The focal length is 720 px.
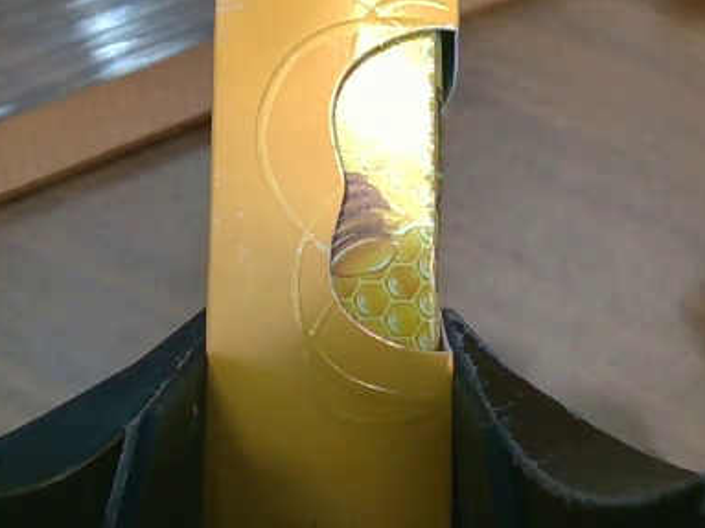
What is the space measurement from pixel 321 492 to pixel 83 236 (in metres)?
0.154

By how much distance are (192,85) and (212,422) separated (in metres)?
0.125

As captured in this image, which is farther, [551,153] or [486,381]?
[551,153]

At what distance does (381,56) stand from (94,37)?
154mm

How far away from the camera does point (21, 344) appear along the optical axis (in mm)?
234

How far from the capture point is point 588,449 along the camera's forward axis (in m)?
0.080

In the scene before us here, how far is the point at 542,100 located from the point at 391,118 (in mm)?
144

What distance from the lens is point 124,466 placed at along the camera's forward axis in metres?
0.083

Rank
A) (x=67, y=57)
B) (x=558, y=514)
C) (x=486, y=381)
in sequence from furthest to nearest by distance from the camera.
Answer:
(x=67, y=57)
(x=486, y=381)
(x=558, y=514)

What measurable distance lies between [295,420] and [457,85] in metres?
0.156

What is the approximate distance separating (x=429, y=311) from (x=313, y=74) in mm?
41

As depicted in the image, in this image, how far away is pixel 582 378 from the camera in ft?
0.785

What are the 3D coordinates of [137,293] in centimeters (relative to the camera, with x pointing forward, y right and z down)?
(23.4, -6.9, 0.9)

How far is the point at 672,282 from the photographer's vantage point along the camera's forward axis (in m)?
0.239

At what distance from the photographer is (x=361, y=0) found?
0.358ft

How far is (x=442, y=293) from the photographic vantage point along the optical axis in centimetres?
23.7

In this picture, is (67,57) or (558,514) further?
(67,57)

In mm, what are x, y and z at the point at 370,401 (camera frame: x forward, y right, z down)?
(110, 3, 21)

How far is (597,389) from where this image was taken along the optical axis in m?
0.239

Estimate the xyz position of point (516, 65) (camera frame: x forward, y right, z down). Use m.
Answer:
(0.236, 0.055, -0.067)

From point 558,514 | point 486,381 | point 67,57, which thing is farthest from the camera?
point 67,57

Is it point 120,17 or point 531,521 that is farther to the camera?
point 120,17

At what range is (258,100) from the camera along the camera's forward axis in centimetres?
11.1
